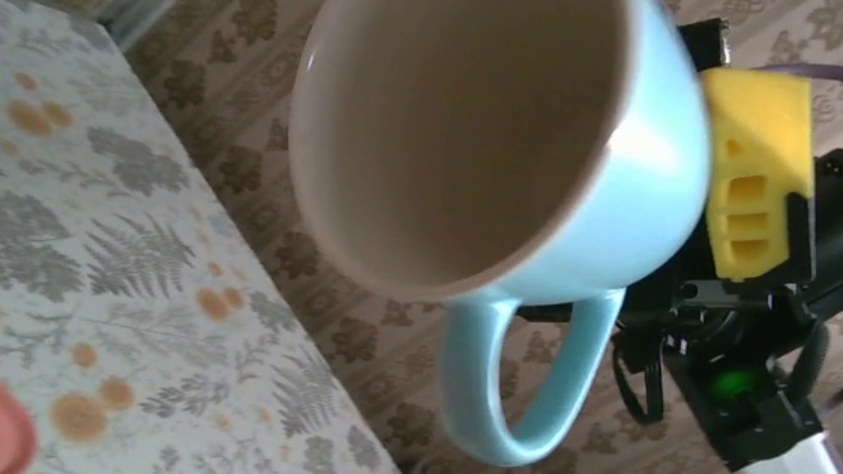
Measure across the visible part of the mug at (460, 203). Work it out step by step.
Actual size: about 9.8 cm
Opposite edges: (297, 203), (704, 203)
Size in pixels = 704 - 297 = 407 px
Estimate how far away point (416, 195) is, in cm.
15.6
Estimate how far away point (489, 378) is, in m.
0.116
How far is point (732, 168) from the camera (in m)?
0.149
